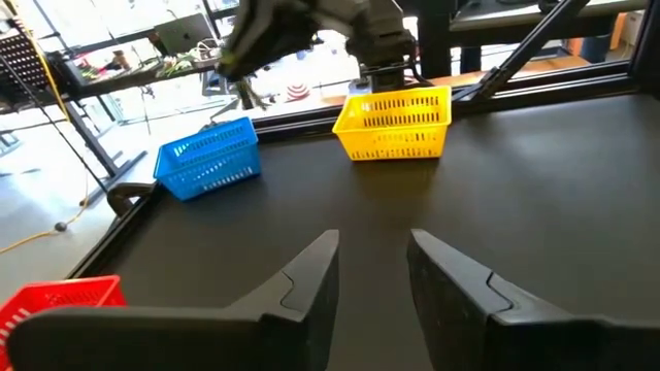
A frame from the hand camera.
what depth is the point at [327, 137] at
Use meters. 0.57 m.
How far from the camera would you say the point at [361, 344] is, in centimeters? 27 cm.
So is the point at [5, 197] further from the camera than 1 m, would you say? Yes.
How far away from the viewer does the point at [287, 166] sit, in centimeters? 52 cm.
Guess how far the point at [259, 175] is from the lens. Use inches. 20 in.
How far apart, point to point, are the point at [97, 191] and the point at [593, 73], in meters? 3.06 m.
